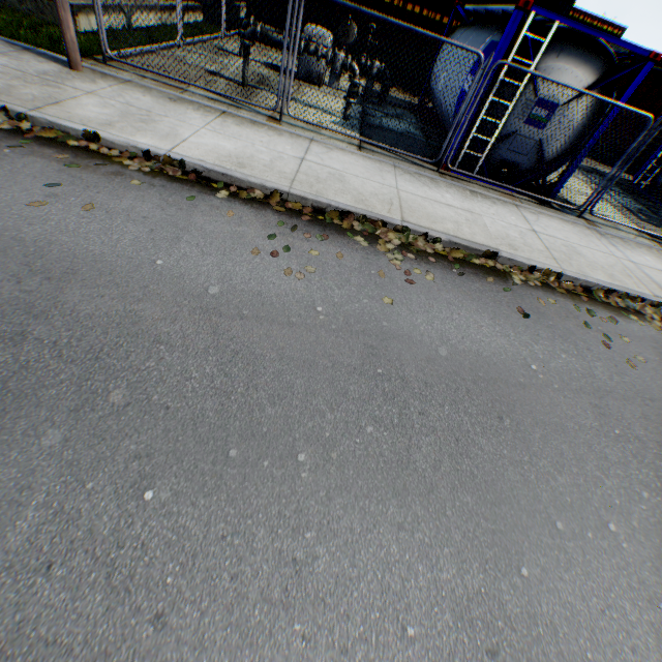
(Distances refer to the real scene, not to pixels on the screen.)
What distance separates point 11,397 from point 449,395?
3.54m

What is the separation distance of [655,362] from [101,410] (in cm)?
676

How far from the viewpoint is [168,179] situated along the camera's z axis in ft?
15.8

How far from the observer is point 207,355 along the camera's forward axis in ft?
9.54

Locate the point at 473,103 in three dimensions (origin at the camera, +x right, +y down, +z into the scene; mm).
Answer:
(2927, -4673, 6812)

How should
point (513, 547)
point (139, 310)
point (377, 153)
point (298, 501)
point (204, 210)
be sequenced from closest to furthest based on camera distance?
point (298, 501)
point (513, 547)
point (139, 310)
point (204, 210)
point (377, 153)

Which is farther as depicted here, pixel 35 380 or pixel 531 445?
pixel 531 445

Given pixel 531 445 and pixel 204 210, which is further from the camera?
pixel 204 210

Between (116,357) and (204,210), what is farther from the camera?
(204,210)

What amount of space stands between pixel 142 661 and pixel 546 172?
34.4 ft

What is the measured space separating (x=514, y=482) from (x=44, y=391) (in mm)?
3729

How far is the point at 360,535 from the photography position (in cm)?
224

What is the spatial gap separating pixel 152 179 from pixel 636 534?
667 cm

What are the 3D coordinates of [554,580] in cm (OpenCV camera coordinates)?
(159, 178, 236)

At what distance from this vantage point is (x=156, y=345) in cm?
284

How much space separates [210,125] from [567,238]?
7.45 meters

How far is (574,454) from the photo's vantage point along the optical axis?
126 inches

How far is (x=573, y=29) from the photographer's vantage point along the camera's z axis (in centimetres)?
629

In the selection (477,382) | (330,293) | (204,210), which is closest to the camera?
(477,382)

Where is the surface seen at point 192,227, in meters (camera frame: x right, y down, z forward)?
(-1.73, -1.31, 4.16)

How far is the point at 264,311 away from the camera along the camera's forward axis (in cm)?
346

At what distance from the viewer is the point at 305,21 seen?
1327 centimetres

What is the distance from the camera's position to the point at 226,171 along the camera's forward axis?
197 inches
